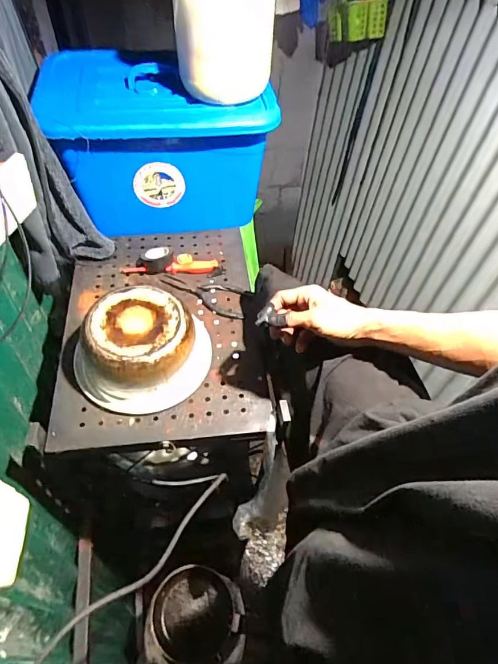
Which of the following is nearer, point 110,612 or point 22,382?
point 22,382

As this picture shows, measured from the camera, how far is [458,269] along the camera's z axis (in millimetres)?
1165

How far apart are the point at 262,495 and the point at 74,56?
0.867 metres

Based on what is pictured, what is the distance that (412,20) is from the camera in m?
1.230

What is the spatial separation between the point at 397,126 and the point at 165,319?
4.060 feet

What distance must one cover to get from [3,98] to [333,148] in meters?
1.563

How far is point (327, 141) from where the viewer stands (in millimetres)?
1912

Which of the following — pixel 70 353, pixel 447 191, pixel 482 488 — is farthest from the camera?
pixel 447 191

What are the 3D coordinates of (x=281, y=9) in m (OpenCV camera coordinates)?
(0.105, -1.035, 1.333)

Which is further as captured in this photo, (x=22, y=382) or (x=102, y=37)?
(x=102, y=37)

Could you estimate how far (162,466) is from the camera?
0.705 m

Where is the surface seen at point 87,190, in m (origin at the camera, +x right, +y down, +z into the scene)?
(-0.275, -0.241, 0.706)

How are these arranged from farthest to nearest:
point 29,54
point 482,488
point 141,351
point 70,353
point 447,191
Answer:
point 447,191
point 29,54
point 70,353
point 141,351
point 482,488

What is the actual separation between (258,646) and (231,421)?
32.59 inches

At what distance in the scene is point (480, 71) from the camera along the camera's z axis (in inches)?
40.66

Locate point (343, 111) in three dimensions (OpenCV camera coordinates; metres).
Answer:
(0.387, -0.905, 1.704)

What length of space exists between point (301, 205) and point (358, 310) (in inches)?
71.75

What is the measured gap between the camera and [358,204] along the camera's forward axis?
1794 millimetres

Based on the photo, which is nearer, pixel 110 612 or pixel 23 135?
pixel 23 135

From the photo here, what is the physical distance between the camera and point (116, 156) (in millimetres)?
668

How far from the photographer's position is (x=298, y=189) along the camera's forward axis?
7.085ft

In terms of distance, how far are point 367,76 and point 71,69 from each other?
3.755 ft

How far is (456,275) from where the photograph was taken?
1.176 metres
